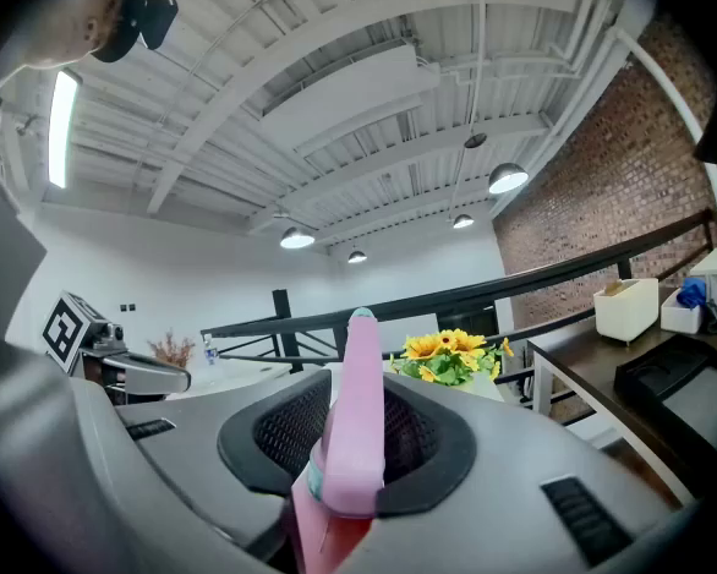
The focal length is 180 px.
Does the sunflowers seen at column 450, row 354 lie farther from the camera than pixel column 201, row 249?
No
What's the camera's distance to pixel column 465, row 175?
326.1 cm
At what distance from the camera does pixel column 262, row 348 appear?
337.1 cm
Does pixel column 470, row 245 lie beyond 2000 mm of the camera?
Yes
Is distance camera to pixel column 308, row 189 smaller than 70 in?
No
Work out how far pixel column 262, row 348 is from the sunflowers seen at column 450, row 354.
386.0 cm
